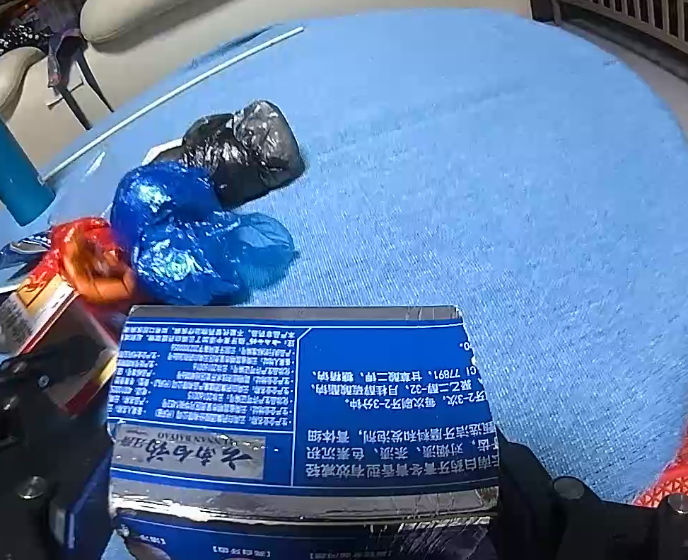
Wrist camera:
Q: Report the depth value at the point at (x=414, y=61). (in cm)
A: about 40.5 centimetres
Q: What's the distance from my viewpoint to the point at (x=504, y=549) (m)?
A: about 0.078 metres
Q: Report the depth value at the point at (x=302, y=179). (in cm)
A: about 29.4 centimetres
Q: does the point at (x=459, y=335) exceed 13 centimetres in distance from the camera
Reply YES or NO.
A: NO
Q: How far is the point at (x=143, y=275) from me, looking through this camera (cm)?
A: about 20.2 centimetres
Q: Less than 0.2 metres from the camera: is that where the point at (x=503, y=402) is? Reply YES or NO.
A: YES
